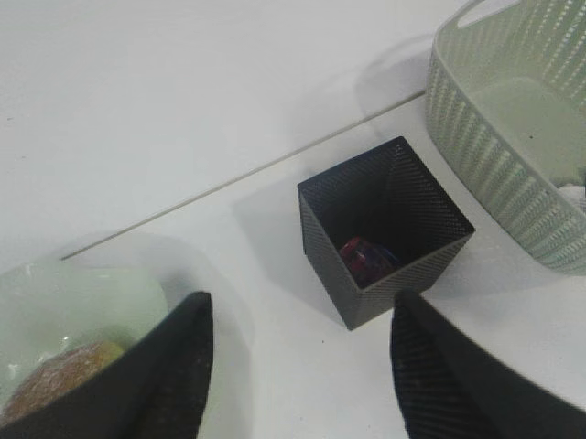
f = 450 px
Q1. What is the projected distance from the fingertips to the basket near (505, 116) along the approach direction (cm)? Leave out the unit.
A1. 29.8

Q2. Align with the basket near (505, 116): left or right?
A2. right

